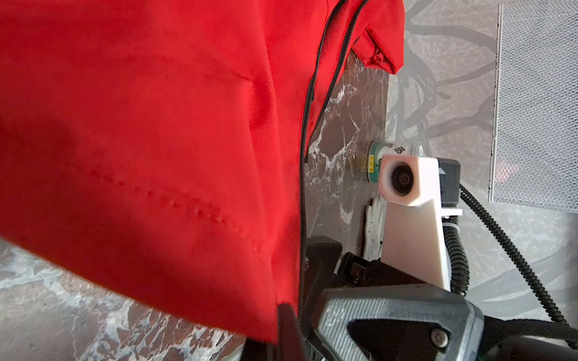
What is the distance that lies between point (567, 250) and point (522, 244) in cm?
6.8

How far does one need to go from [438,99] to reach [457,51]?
10.8 cm

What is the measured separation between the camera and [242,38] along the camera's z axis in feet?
0.663

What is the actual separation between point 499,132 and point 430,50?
0.246 m

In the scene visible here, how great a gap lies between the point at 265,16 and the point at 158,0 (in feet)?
0.356

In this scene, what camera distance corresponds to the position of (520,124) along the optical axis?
24.97 inches

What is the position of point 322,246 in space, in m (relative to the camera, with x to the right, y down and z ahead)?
(0.024, 0.043, 0.238)

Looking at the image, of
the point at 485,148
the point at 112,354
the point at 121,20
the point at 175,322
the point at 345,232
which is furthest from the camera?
the point at 485,148

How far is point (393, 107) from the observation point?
2.537ft

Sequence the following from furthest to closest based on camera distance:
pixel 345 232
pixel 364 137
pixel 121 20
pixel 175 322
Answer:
pixel 364 137 > pixel 345 232 > pixel 175 322 > pixel 121 20

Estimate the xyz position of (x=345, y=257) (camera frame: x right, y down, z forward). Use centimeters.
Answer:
(4.3, 5.4, 25.4)

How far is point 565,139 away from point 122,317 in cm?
75.9

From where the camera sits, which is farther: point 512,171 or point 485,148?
point 485,148

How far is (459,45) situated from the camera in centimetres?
70.1

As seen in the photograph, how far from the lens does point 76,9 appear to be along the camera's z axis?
119 millimetres

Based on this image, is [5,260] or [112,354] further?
[112,354]

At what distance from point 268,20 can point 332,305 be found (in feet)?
0.672

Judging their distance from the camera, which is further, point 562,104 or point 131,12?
point 562,104

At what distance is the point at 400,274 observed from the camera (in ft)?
0.666

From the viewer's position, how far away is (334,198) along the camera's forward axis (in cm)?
47.9

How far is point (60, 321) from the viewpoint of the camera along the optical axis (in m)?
0.164

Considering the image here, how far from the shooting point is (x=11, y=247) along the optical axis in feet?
0.463

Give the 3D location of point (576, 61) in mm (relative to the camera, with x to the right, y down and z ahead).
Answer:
(539, -212, 592)
